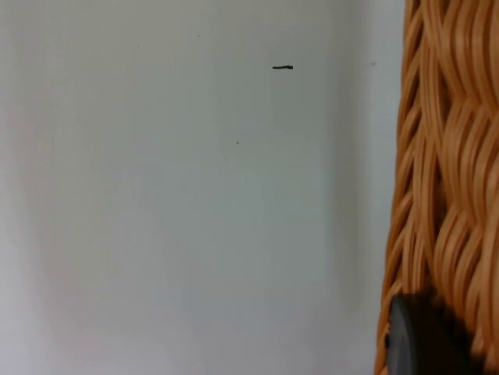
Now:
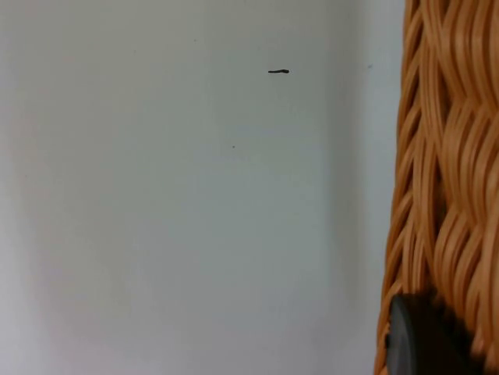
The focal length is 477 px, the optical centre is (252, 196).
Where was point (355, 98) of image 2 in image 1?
[357, 95]
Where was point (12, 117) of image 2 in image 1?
[15, 111]
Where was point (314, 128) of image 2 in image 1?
[316, 125]
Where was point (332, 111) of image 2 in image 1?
[334, 108]
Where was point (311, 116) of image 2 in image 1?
[313, 112]
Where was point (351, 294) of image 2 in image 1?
[351, 291]
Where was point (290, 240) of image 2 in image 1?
[291, 236]
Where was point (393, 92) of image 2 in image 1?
[395, 90]
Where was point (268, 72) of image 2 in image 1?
[272, 68]
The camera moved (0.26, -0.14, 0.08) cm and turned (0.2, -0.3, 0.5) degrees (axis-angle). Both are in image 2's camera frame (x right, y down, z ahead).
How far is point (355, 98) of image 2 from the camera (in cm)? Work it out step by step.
Match in image 1: (357, 95)
Lens distortion: small
With the camera's turn undone = (357, 95) rotated by (-0.2, 0.3, -0.5) degrees = (359, 96)
Disparity in x = 359 - 355 = 4 px, too small to triangulate
Estimated depth ~ 33.3 cm
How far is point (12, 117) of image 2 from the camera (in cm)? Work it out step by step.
Match in image 1: (15, 111)
Lens distortion: small
With the camera's turn undone = (15, 111) rotated by (-0.2, 0.3, -0.5) degrees = (18, 115)
Disparity in x = 18 - 12 = 6 px, too small to triangulate
Estimated depth ~ 26.2 cm
